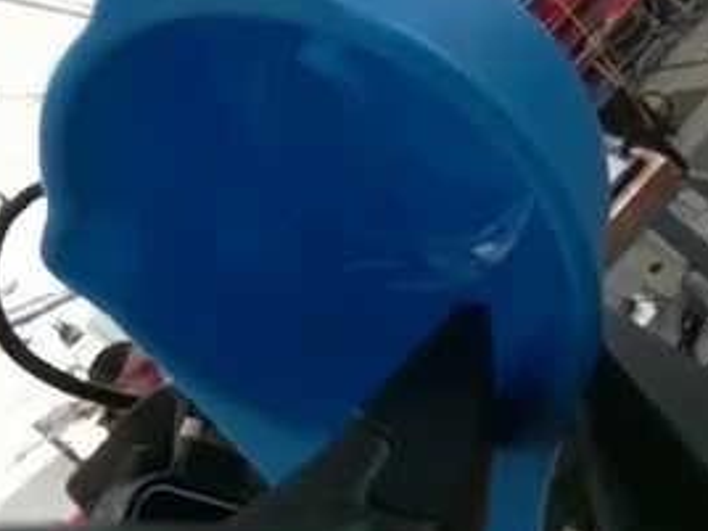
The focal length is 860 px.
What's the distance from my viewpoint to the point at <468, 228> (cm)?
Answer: 12.5 cm
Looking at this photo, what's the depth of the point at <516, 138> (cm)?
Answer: 8.8 cm
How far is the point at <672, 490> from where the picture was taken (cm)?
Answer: 7.7 cm
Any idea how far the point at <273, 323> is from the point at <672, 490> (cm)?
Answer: 7.7 cm
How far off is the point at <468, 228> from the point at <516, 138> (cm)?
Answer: 3.8 cm
